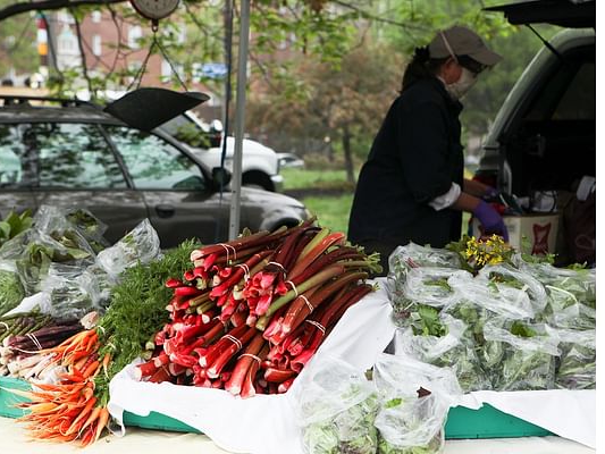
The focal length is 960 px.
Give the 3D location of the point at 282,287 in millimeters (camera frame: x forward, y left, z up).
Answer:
(2964, 63, -188)

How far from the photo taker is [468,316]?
3.00 meters

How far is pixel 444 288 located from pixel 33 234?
1.95 m

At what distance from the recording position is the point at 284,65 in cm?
1214

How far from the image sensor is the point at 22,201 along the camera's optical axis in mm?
7089

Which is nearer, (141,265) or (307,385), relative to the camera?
(307,385)

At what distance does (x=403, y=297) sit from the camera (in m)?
3.27

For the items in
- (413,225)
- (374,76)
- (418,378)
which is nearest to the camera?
(418,378)

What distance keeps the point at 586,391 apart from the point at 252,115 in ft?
53.1

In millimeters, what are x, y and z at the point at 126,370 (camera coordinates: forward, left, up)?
(3062, 566, -462)

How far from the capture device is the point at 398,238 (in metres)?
4.83

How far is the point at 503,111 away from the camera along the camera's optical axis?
686 cm

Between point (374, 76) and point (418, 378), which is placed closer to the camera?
point (418, 378)

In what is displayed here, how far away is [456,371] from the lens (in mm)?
2917

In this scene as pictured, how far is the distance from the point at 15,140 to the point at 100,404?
4.69m

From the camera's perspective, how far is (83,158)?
752cm

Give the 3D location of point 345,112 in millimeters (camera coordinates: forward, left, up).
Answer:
(18292, -822, 2177)

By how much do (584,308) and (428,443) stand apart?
33.0 inches

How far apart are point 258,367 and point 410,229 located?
205cm

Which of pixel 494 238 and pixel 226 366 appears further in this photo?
pixel 494 238

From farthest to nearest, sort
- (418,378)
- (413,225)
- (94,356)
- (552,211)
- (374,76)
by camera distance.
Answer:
(374,76), (552,211), (413,225), (94,356), (418,378)

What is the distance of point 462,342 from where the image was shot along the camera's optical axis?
295 centimetres

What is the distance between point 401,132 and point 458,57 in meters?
0.45
